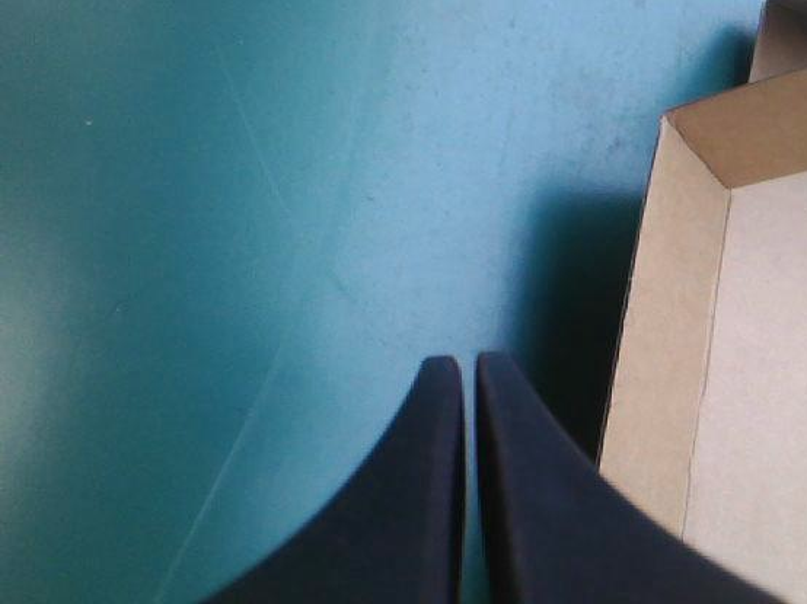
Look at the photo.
The camera sees the box at (787, 387) at a depth of 36.6 cm.
The lateral move that lines the hand up with the box at (787, 387) is 16.5 cm to the right.
